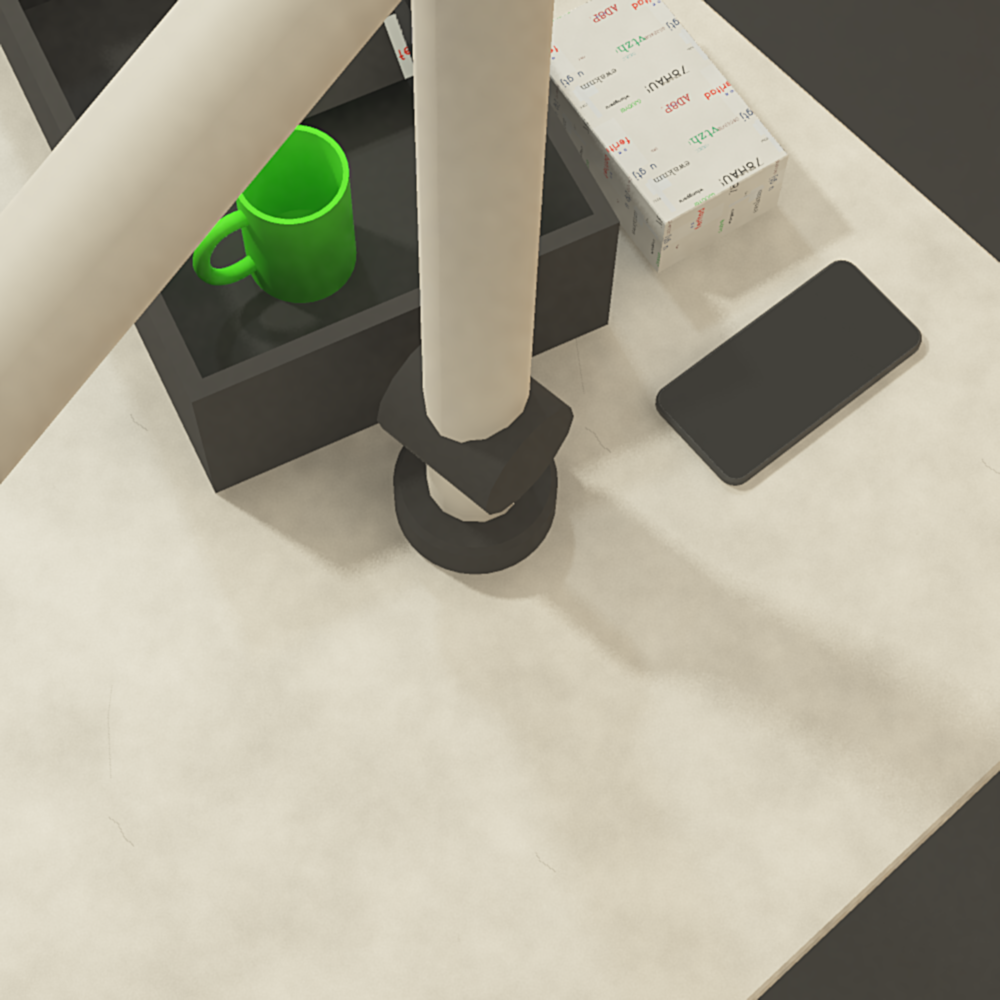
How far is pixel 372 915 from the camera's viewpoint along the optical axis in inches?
47.19

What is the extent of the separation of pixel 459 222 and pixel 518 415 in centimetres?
21.0

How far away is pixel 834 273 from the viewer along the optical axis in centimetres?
135.5

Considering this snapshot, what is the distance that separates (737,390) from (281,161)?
305 millimetres

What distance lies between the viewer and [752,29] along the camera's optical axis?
8.411ft

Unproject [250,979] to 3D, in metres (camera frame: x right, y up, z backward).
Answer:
(-0.134, -0.257, -1.184)

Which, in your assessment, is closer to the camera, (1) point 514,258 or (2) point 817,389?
(1) point 514,258

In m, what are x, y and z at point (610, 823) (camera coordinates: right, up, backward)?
(0.061, -0.179, -1.221)

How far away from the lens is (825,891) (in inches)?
47.51

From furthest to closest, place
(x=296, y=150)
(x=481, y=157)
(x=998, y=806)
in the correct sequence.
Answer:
(x=998, y=806), (x=296, y=150), (x=481, y=157)

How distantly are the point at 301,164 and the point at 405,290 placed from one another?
9.9 centimetres

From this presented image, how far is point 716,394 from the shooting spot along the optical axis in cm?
132.1

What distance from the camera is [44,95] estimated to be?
4.163ft

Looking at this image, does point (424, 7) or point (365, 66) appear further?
point (365, 66)

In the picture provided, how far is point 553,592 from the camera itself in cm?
127.6

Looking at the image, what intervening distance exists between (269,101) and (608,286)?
1.971ft

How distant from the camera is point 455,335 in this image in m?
1.060
